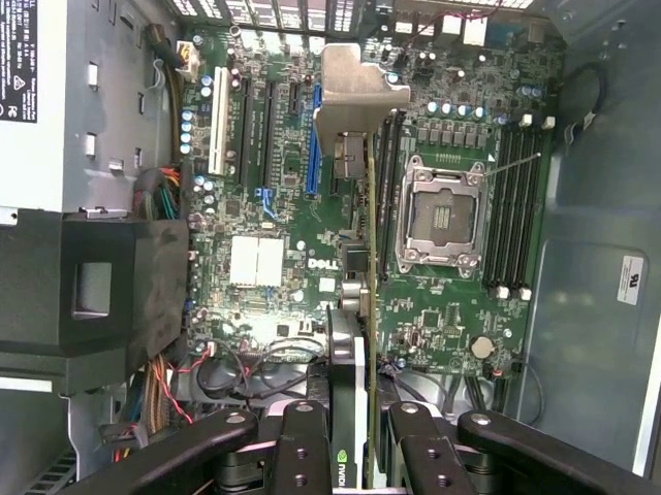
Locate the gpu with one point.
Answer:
(357, 309)

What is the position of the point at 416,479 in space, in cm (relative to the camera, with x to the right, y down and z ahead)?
(1.6, 4.3, 7.6)

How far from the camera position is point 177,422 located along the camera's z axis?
0.29 metres

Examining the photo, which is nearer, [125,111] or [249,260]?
[125,111]

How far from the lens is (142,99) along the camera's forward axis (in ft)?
0.94

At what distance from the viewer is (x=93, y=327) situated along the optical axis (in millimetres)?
225

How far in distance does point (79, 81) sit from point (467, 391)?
0.39 metres

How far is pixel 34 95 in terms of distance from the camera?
201 millimetres

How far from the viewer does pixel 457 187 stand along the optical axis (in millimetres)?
352

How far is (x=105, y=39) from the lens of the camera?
0.23m

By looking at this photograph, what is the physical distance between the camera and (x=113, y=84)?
247mm

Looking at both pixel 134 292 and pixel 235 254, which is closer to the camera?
pixel 134 292

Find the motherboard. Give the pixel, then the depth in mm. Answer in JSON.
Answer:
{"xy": [280, 259], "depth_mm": 354}

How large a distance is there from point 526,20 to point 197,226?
31.6 cm

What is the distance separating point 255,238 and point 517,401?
282 mm

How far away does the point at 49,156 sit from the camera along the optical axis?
8.02 inches

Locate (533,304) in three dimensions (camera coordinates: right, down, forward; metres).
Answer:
(0.183, 0.047, 0.362)

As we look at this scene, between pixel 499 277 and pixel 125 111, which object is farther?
pixel 499 277

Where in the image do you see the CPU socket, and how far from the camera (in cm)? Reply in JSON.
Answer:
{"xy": [443, 212], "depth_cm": 35.5}

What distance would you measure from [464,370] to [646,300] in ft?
0.56
